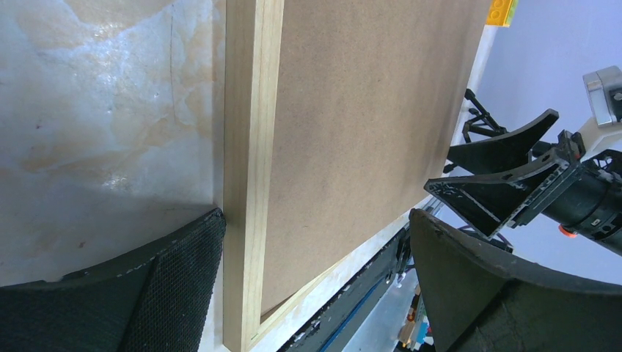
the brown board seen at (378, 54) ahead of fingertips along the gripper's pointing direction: 12.1 cm
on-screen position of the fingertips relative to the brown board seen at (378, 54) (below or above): below
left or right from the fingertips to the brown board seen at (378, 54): right
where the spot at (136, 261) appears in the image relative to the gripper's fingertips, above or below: below
